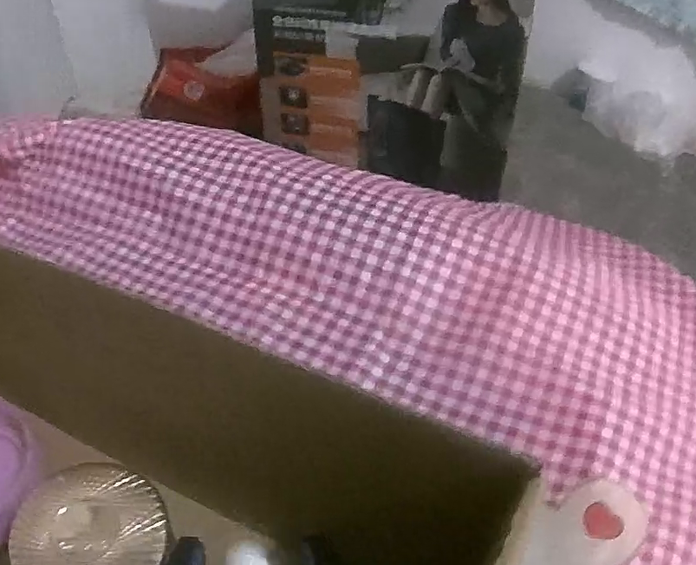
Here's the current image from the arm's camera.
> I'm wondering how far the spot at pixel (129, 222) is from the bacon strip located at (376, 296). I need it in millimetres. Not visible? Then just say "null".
null
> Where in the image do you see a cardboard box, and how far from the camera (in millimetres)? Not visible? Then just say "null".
(172, 362), 183 millimetres
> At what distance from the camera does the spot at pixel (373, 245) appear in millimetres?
330 millimetres
